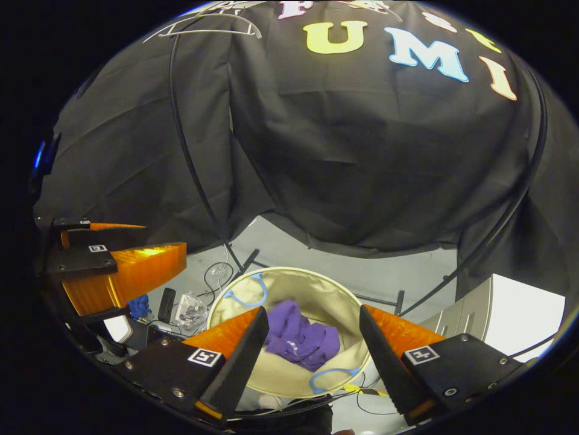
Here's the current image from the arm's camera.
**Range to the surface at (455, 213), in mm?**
Approximately 752mm

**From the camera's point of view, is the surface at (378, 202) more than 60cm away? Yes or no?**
Yes

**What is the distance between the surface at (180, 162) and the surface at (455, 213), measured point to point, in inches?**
Approximately 58.1in

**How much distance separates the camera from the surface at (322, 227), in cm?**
Approximately 101.9cm

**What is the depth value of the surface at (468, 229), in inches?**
Approximately 31.0in

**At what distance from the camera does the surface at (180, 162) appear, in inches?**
Approximately 33.4in

